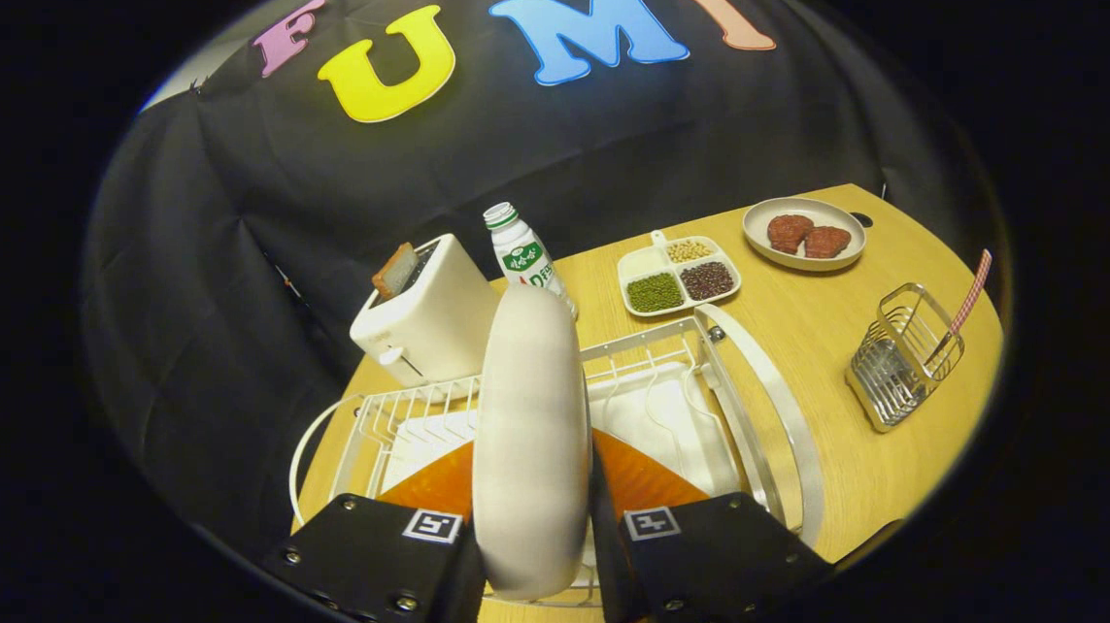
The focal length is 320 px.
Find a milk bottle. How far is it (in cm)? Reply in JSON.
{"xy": [523, 255], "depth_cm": 34.9}
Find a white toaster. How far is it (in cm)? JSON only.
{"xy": [427, 319], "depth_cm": 31.2}
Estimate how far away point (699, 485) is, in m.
0.199
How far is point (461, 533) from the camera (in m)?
0.063
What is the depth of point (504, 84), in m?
0.476
